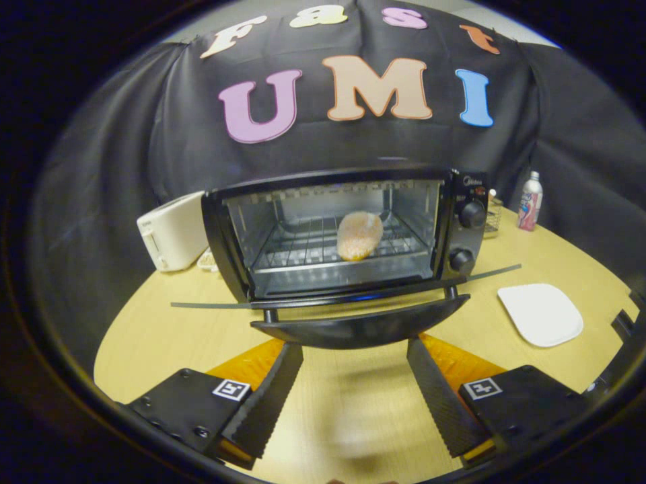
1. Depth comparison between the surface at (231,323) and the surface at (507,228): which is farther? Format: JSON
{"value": "surface at (507,228)"}
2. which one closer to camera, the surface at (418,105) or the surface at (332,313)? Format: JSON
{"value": "surface at (332,313)"}
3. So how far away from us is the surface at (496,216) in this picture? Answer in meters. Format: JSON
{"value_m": 0.420}
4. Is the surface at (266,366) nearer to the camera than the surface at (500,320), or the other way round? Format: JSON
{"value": "surface at (266,366)"}
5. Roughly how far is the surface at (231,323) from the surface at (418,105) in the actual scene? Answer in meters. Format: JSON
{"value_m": 0.836}
